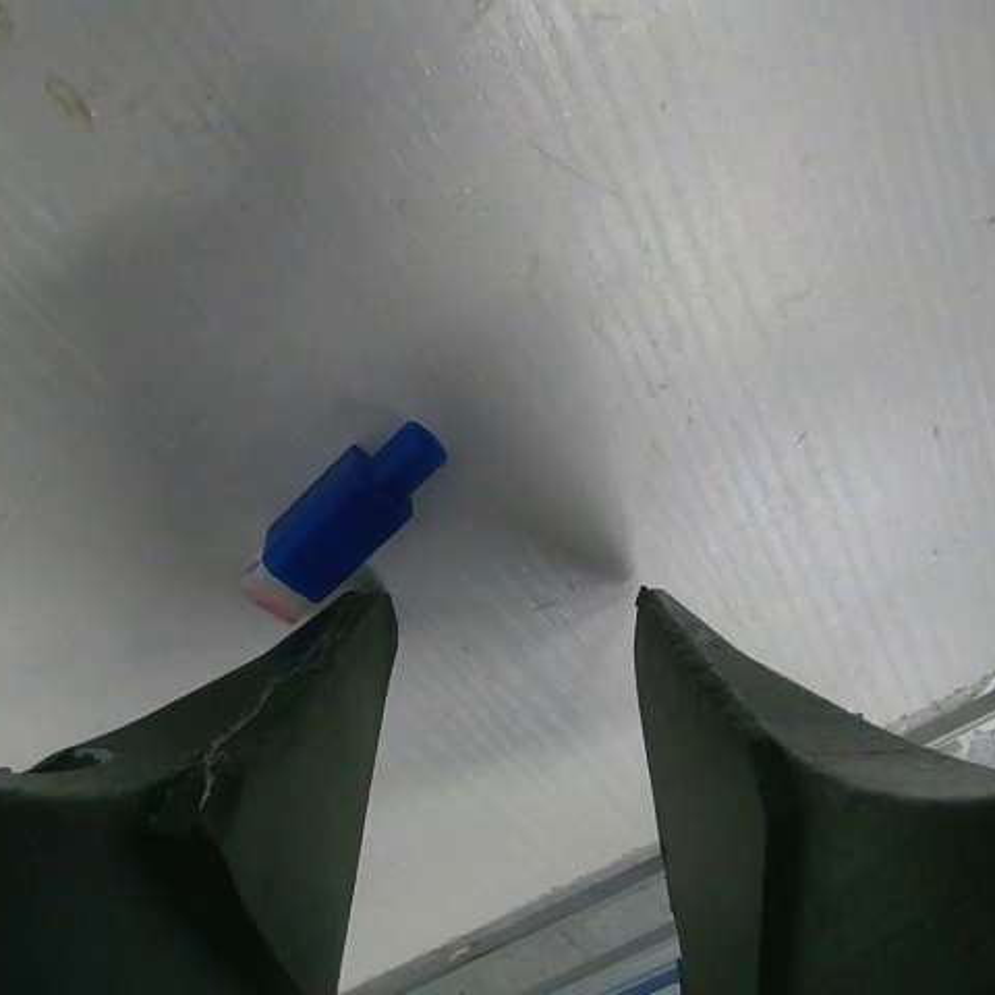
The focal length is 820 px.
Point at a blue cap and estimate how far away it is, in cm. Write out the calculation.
Position in the image: (355, 506)
Edge pixels: (280, 580), (430, 434)
Span in pixels = √((430 − 280)² + (580 − 434)²) = 209 px
Physical span ≈ 3.4 cm
Distance from the camera = focal length × physical span / span in pixels = 820 × 3.4 / 209 = 13.3 cm
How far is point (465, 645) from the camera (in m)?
0.159
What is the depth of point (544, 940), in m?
0.214
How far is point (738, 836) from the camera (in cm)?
7.8
